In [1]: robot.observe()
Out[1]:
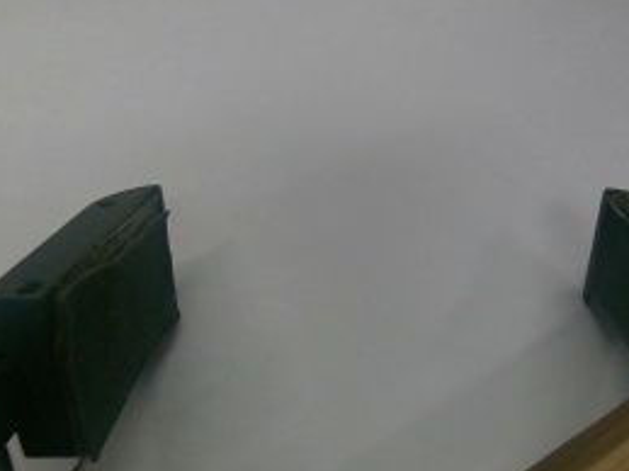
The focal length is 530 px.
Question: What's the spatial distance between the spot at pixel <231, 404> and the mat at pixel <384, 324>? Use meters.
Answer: ~0.031m

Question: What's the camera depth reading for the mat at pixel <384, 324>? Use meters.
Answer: ~0.101m

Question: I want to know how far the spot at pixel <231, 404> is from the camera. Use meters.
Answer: ~0.093m

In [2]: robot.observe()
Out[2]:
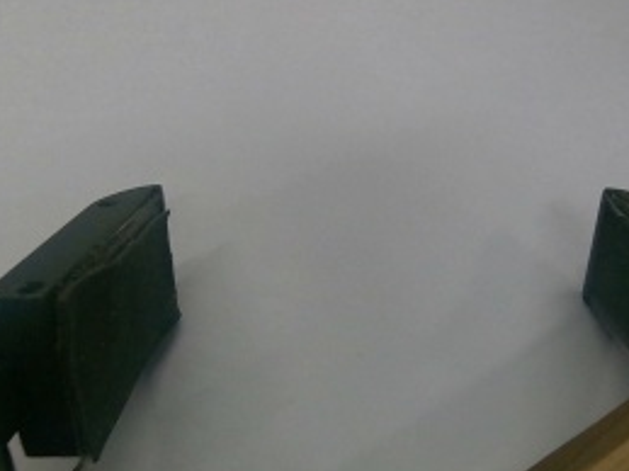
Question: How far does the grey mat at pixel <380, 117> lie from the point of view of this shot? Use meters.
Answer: ~0.130m

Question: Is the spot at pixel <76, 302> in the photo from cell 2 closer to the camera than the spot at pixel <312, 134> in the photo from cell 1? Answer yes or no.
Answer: yes

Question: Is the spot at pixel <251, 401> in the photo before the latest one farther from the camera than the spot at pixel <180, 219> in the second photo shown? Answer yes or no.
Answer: no

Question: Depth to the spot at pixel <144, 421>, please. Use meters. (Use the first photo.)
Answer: ~0.092m

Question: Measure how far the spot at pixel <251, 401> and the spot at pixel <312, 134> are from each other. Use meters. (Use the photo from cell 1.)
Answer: ~0.064m

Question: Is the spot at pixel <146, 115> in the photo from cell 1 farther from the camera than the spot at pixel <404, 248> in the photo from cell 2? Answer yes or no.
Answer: yes

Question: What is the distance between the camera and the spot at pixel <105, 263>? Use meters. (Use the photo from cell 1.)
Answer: ~0.069m

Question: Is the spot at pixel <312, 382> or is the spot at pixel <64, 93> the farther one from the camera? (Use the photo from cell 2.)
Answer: the spot at pixel <64, 93>

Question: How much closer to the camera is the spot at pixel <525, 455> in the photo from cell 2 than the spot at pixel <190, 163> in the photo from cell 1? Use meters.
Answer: 0.036m

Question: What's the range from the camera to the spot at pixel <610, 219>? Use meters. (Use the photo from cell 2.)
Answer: ~0.077m

